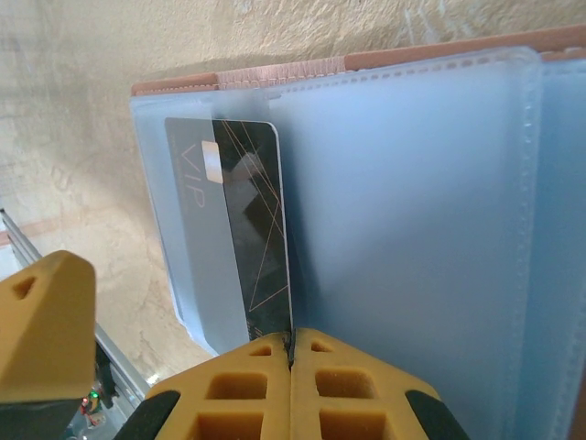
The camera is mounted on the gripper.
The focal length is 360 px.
The spot at (381,143) sits 7 cm from the camera.
Of the black VIP card seen at (240,240) and the spot at (202,340), the one farther from the camera is the spot at (202,340).
With the spot at (370,306) set to zero depth, the spot at (72,187) sits at 17 cm.
The distance from the camera to the spot at (246,221) is 9 cm.
